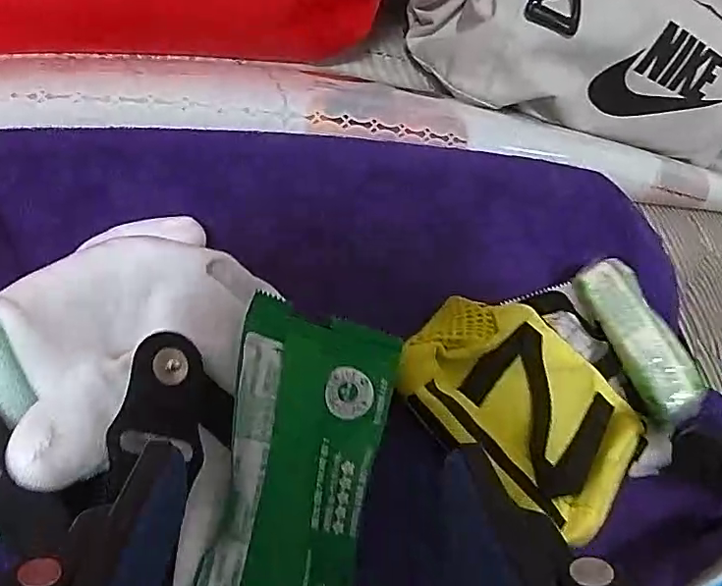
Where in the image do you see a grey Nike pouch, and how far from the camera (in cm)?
(600, 5), 29.8 cm

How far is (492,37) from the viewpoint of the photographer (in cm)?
30.9

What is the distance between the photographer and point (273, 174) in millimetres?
225

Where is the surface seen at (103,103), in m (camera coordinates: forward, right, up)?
(0.199, -0.093, 0.070)

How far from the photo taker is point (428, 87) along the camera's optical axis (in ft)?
1.146

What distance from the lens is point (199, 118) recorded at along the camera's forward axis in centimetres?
21.4

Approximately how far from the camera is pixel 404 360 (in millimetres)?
213

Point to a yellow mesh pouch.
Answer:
(521, 406)

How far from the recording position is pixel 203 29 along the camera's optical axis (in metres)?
0.263

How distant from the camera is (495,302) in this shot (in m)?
0.272

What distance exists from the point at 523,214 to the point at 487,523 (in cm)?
21.8

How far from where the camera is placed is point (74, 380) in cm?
14.3

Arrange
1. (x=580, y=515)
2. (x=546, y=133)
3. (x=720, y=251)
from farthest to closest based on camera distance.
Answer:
(x=720, y=251) > (x=546, y=133) > (x=580, y=515)

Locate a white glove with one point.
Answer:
[119,337]

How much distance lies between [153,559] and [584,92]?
338 millimetres

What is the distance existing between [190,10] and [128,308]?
0.540ft

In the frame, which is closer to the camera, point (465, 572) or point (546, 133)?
point (465, 572)

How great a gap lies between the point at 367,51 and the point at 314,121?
0.454ft

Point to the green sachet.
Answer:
(295, 486)

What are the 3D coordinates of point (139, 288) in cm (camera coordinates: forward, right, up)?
(16.5, -6.3, 0.2)

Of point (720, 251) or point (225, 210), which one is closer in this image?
point (225, 210)
